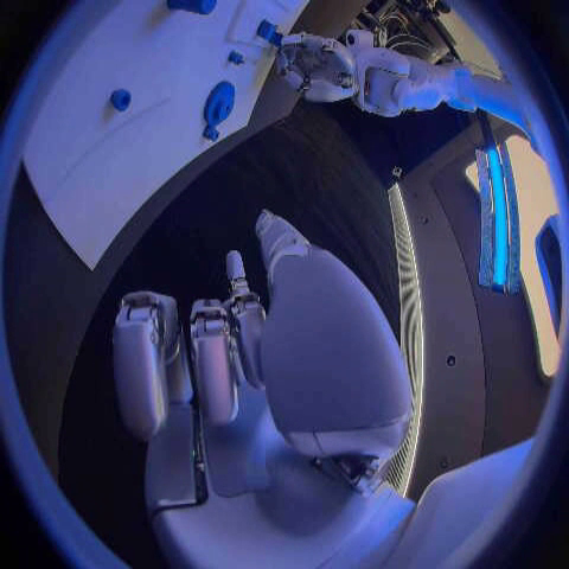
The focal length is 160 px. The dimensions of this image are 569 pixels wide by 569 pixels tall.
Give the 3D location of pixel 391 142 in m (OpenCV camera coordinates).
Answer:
(1.862, -1.905, 1.879)

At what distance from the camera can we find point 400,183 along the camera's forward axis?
2.086m

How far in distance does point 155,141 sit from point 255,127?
1.270 ft

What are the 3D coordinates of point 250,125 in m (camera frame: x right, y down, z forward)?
(-0.085, -0.361, 0.360)

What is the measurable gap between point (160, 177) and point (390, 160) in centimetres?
320.5

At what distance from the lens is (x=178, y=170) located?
0.200 metres

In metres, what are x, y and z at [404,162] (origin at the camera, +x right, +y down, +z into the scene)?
(2.153, -1.691, 1.956)

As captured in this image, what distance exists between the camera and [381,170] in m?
2.155

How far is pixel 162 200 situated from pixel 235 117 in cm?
19.3

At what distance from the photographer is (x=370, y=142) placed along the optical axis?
1.974 meters

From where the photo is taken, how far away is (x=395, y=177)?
7.028 ft

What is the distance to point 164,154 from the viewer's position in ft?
0.490

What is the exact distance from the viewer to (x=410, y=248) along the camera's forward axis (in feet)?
4.880

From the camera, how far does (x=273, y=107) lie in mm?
390

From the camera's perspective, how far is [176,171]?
0.196 m

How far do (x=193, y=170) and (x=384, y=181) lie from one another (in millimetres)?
3093
